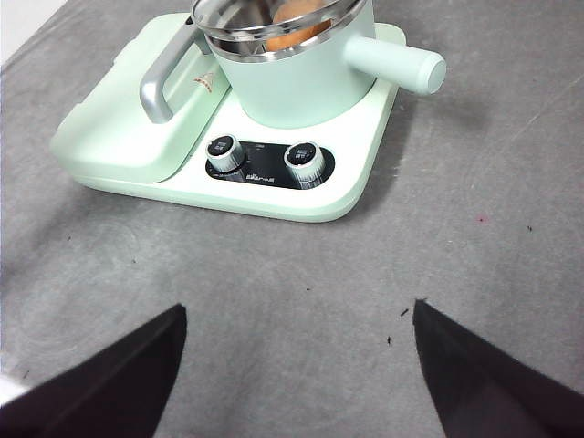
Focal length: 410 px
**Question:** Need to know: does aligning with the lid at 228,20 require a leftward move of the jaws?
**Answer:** yes

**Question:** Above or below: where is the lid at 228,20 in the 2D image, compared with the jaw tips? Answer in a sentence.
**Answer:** In the 2D image, the lid at 228,20 is above the jaw tips.

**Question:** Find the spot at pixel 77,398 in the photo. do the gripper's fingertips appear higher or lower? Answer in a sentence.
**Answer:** The gripper's fingertips are higher in the photo.

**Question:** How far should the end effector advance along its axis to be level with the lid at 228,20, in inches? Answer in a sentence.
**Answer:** In the gripper's forward direction, the gap from the tips to the lid at 228,20 measures 12.7in.

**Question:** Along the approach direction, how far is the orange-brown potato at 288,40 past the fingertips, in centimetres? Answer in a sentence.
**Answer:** Looking down the gripper's axis, the fingertips are behind the orange-brown potato at 288,40 by 25.4cm.

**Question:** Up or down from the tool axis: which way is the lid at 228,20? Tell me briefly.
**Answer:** It's up.

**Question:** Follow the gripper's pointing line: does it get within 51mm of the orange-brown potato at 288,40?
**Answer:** no

